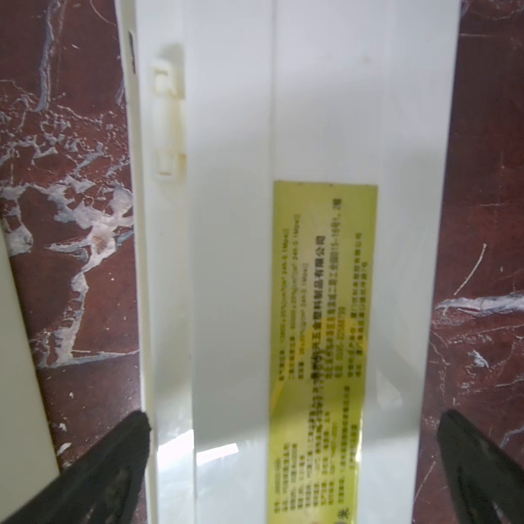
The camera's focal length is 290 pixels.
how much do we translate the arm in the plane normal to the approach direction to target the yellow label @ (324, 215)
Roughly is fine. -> 8mm to the right, 62mm up
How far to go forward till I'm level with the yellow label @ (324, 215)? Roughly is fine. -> 14mm
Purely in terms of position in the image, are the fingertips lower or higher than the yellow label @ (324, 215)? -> lower
